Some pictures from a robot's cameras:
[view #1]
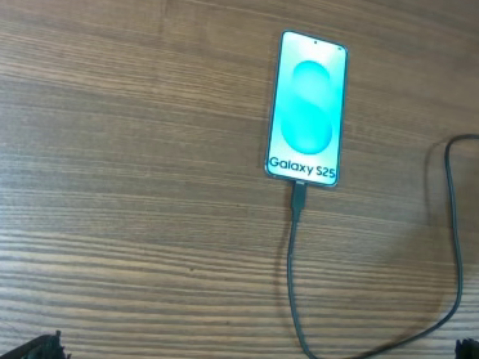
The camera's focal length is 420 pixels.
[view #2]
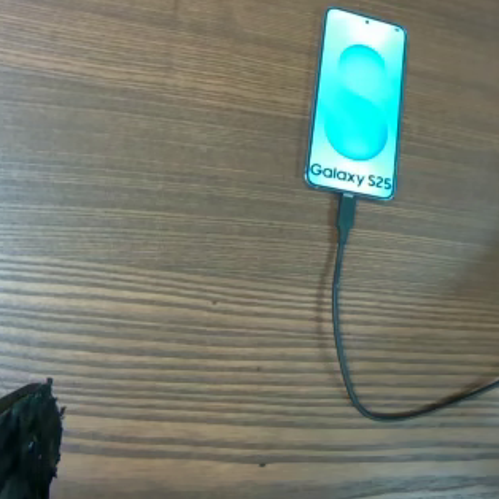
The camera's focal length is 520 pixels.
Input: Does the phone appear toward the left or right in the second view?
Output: Right
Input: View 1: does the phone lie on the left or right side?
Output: Right
